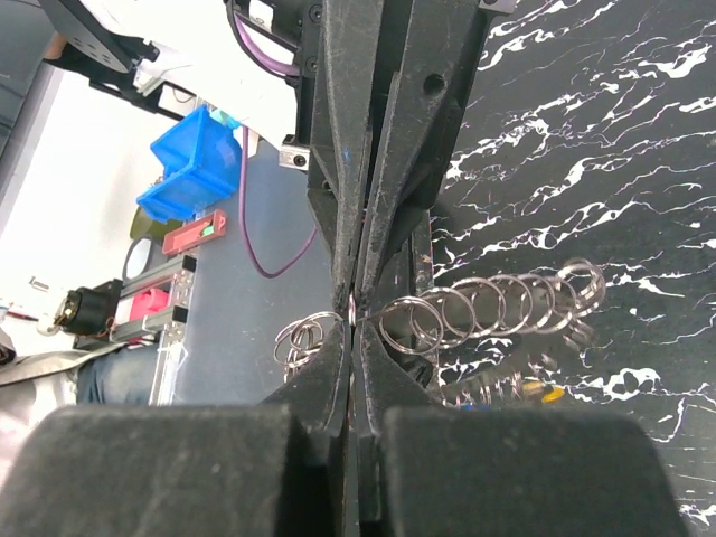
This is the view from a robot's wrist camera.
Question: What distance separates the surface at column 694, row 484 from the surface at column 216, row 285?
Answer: approx. 732 millimeters

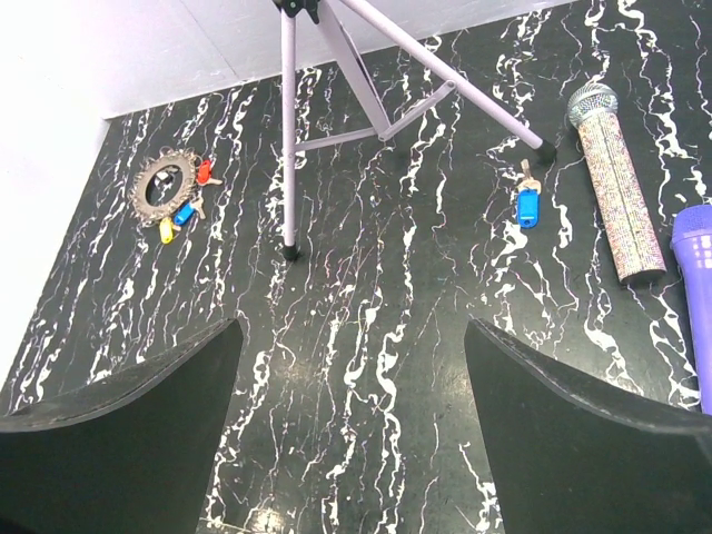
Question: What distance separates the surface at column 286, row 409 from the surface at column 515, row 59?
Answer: approx. 550 millimeters

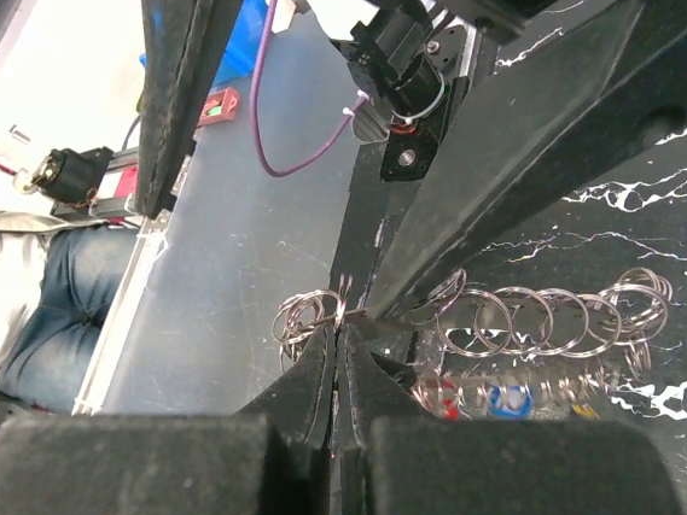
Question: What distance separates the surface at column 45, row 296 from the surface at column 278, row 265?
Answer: approx. 593 millimeters

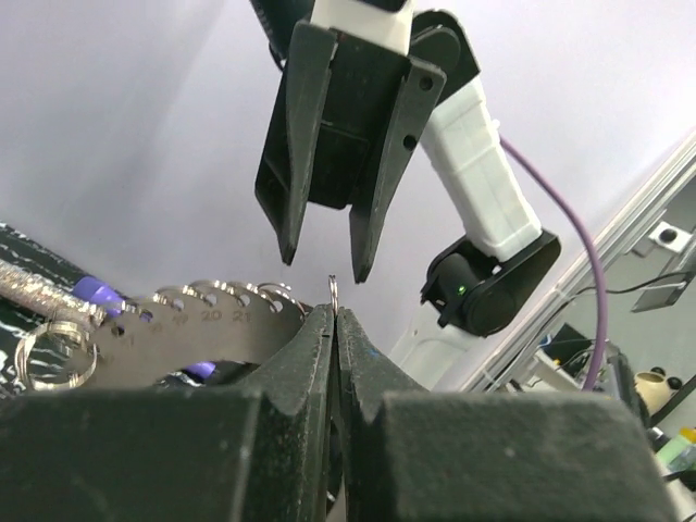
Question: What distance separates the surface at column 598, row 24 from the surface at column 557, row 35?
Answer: approx. 68 millimeters

